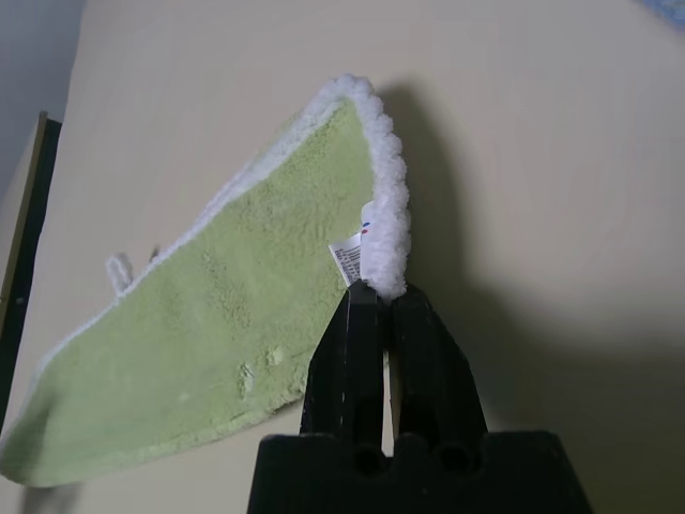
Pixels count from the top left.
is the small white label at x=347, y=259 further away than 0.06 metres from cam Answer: yes
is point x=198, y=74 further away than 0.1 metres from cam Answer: yes
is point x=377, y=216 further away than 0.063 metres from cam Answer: yes
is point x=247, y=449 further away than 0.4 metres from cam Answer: no
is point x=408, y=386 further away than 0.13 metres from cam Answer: no
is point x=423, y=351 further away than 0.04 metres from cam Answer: yes
